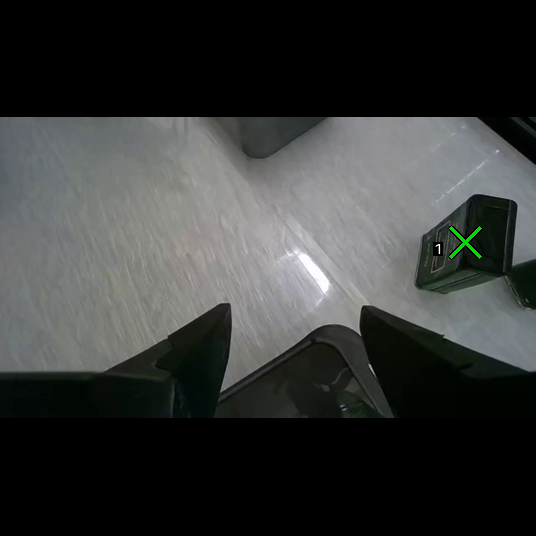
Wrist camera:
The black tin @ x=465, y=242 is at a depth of 0.192 m.
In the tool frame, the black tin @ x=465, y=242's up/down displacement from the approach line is 0.005 m up.
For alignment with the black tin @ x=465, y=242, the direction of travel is right.
